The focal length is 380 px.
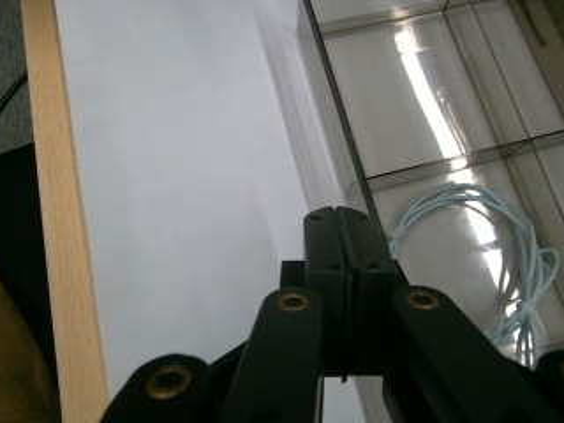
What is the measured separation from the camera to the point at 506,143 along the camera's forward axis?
0.497ft

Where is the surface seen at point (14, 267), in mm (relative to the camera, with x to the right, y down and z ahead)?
(-165, 34, 245)

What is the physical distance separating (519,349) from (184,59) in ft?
0.567

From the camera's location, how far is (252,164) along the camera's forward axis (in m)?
0.151

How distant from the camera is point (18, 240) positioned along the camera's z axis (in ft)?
0.830

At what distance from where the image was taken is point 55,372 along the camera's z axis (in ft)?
0.742

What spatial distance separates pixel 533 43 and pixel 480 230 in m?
0.088

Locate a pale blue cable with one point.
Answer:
(494, 265)

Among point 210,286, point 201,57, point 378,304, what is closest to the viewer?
point 378,304

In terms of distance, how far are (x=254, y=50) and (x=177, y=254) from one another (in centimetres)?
9.1

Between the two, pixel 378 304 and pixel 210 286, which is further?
pixel 210 286

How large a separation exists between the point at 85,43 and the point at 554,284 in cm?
21.2

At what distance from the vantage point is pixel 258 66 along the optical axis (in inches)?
6.35

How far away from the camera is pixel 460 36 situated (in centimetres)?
16.6

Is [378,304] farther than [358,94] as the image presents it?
No

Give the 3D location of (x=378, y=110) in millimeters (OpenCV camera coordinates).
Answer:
(40, -42, 156)

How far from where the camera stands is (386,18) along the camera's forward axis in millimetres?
168

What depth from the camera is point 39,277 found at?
0.246 metres
